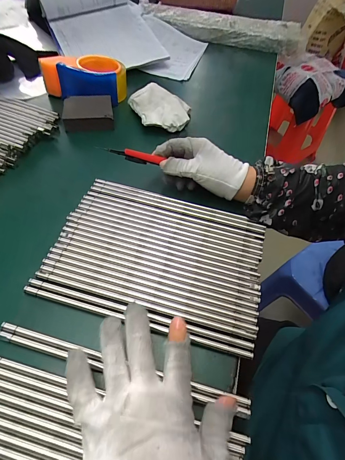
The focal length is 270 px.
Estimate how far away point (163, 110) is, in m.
0.470
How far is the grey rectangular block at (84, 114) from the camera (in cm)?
46.9
